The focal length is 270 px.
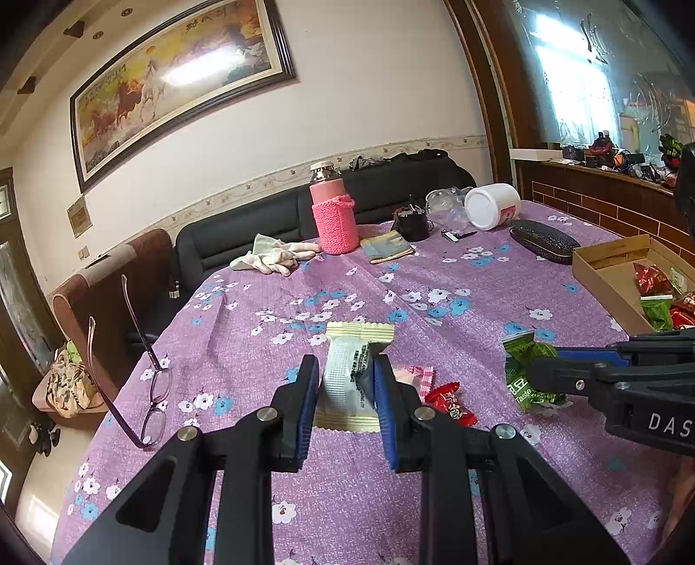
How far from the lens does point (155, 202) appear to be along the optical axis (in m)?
1.45

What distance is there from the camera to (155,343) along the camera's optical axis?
0.36 m

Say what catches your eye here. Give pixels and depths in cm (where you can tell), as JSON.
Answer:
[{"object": "green snack packet", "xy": [520, 370], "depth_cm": 12.6}, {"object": "pink-striped candy", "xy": [418, 375], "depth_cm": 20.6}, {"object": "cardboard box", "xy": [608, 278]}, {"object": "cream wafer packet", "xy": [350, 378], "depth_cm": 10.8}, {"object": "red wrapped candy", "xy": [452, 403], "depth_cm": 16.8}, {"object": "purple floral tablecloth", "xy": [435, 278], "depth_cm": 35.7}]

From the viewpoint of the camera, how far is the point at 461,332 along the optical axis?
0.805 ft

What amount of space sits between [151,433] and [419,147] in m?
1.85

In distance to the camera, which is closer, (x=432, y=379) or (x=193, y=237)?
(x=432, y=379)

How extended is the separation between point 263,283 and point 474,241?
1.328ft

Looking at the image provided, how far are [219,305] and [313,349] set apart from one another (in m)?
0.25

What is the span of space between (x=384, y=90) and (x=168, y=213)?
1666mm

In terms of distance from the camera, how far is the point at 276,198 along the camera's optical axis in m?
1.43

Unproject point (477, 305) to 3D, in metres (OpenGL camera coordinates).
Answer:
(0.148, -0.015, -0.273)

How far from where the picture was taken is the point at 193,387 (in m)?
0.26

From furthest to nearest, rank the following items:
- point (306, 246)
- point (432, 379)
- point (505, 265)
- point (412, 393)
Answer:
1. point (306, 246)
2. point (505, 265)
3. point (432, 379)
4. point (412, 393)

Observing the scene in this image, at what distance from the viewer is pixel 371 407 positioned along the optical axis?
10.7cm

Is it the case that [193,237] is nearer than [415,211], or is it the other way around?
[415,211]

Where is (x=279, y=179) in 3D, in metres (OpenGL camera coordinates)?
(-0.412, 0.708, -1.532)

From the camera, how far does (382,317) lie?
302mm

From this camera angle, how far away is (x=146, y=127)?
1188 millimetres
